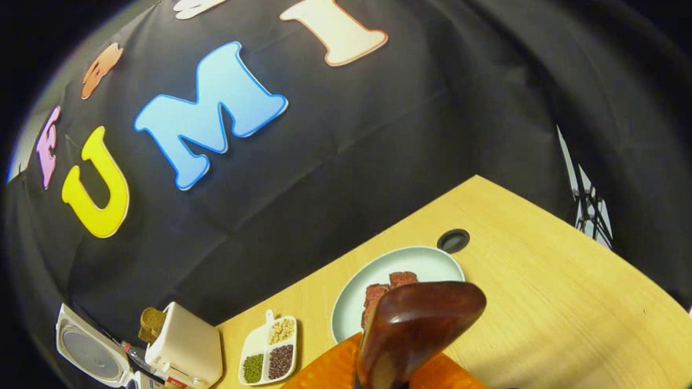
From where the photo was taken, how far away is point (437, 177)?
0.562 metres

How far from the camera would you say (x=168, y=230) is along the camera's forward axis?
0.548 metres

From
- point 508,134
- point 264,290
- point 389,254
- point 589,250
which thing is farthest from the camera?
point 264,290

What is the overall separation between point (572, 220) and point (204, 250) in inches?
42.57

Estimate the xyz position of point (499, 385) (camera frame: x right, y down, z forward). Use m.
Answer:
(0.138, 0.198, 0.133)

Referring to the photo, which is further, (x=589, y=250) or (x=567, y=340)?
(x=589, y=250)

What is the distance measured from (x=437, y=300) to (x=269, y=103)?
561 mm

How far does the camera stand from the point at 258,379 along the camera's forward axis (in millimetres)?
291

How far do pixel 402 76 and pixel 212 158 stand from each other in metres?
0.477

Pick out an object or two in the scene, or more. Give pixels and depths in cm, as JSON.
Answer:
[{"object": "wooden spoon", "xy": [416, 326], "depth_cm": 5.4}]

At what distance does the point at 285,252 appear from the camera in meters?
0.596

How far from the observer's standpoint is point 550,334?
0.479ft

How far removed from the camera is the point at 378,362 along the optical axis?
64 mm

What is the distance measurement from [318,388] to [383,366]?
0.111ft

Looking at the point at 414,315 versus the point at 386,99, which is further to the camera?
the point at 386,99

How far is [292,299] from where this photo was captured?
0.472 m

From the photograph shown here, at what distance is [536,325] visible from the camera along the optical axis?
16.7cm

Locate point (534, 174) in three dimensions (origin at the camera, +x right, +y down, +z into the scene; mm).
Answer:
(474, -79, 512)
